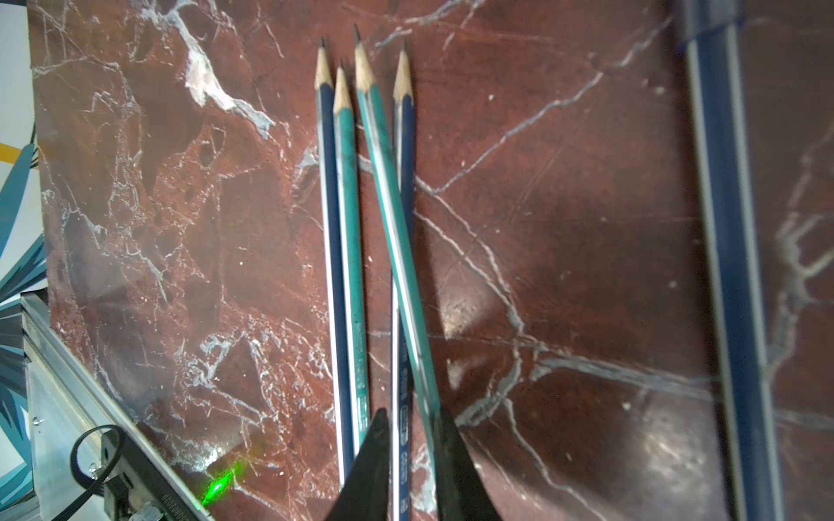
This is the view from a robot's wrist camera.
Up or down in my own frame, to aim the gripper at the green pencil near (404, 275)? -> up
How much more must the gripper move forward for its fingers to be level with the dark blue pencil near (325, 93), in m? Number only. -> 0.056
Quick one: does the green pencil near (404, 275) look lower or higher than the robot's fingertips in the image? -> higher
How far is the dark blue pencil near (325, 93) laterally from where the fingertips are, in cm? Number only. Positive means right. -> -3.1
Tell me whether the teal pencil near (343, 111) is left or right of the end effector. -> left
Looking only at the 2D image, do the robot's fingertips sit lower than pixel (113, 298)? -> yes
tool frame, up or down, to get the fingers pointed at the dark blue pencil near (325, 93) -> up
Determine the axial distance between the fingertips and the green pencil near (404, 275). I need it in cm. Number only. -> 2.0
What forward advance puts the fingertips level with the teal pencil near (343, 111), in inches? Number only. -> 2.0
